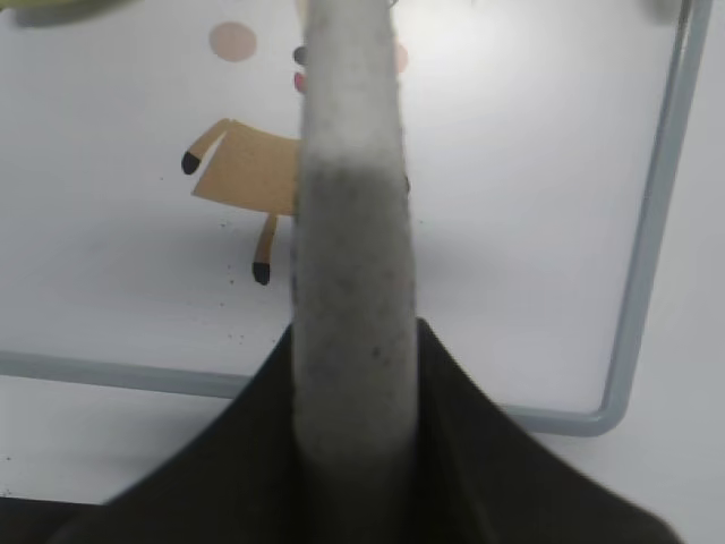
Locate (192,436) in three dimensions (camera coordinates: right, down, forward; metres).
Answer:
(-0.060, 0.065, 0.195)

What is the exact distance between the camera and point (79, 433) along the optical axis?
196mm

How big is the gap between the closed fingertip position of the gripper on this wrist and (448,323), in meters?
0.063

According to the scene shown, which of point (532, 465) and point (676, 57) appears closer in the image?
point (532, 465)

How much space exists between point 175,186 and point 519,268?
0.358 ft

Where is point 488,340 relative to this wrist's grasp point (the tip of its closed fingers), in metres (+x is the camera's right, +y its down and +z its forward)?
(0.041, 0.003, 0.057)

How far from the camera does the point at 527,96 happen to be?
161 millimetres

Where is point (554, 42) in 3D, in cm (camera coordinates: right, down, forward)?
(5.3, -5.9, 15.8)

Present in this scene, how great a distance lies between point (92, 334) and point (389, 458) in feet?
0.454

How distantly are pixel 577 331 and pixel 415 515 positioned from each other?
10.9 cm

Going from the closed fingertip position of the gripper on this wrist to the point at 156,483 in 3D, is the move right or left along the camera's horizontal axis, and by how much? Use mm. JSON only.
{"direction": "left", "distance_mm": 23}

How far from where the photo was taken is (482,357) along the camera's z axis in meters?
0.179

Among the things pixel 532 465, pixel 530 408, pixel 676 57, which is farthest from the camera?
pixel 530 408

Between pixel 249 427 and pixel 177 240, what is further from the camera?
pixel 177 240

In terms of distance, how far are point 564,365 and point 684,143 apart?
0.076 metres

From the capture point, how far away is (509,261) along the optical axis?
0.565ft

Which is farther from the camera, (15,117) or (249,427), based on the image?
(15,117)

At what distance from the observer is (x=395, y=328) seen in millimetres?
78

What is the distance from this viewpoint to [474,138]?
0.164 m

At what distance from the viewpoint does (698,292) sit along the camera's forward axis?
175mm

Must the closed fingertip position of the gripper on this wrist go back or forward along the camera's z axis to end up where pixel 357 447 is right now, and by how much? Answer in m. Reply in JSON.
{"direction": "back", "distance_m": 0.044}

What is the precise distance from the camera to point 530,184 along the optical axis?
0.167 meters

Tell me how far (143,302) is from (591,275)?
14.2cm

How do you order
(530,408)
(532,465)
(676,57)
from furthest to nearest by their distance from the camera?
(530,408)
(676,57)
(532,465)

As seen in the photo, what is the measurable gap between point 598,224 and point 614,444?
7.6 centimetres

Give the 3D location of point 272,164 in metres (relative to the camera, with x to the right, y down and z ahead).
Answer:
(-0.028, -0.026, 0.168)

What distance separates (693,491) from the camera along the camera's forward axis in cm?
19.0
